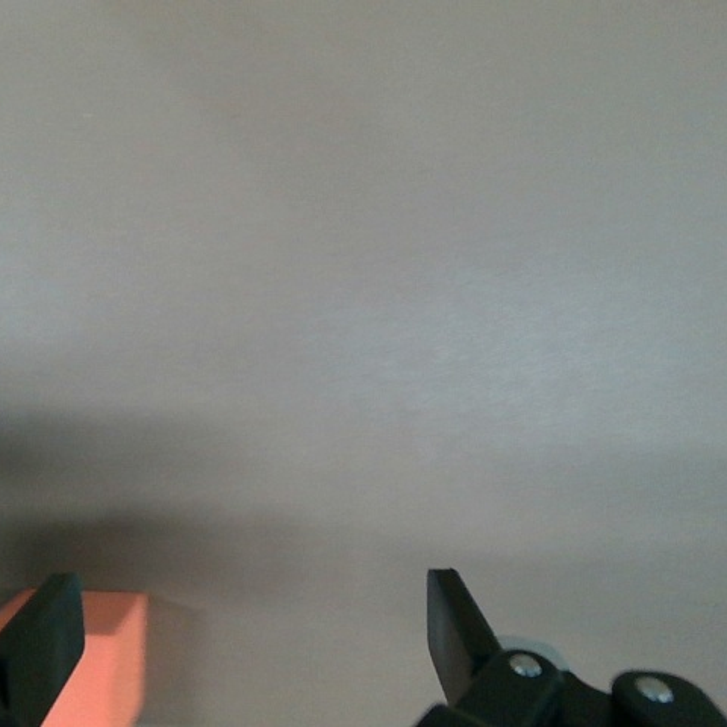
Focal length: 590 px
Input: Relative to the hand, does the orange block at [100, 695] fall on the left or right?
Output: left
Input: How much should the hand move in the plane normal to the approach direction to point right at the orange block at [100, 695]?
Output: left by 71 mm, down by 90 mm
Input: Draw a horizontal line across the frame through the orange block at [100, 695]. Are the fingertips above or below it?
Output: above
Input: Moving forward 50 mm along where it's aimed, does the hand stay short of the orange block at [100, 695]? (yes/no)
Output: yes
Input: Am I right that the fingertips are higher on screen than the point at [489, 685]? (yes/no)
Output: yes
